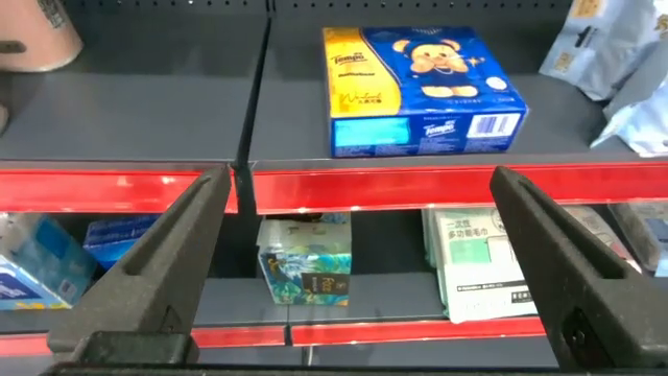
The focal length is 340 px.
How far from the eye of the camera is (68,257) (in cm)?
60.5

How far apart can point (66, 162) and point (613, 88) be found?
0.523m

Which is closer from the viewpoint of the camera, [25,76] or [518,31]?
[25,76]

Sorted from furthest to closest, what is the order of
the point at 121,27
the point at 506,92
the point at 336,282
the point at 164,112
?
the point at 336,282 > the point at 121,27 > the point at 164,112 > the point at 506,92

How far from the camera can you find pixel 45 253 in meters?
0.557

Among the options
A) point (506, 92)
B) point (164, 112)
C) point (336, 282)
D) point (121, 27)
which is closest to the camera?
point (506, 92)

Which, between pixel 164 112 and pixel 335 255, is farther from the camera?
pixel 335 255

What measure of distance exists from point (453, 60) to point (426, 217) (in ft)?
1.368

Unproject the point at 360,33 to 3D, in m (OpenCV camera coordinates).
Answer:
(0.026, -0.154, 0.343)

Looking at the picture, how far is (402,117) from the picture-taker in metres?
0.271

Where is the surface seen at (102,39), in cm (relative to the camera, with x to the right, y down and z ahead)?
(-29.3, -18.7, 42.7)

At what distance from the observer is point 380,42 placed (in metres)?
0.331

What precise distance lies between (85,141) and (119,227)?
0.303 m

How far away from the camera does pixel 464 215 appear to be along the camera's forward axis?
0.630 m

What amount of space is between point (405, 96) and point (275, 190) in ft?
0.443

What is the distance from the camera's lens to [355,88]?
0.282 m

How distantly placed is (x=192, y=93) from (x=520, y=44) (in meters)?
0.411

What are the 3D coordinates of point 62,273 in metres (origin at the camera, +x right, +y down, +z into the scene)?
(-0.478, 0.150, 0.593)

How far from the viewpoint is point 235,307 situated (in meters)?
0.637

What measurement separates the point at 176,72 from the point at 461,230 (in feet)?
1.701

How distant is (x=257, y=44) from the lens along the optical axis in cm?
43.2

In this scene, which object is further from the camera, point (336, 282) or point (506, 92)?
point (336, 282)

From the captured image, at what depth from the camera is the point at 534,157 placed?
0.307 metres
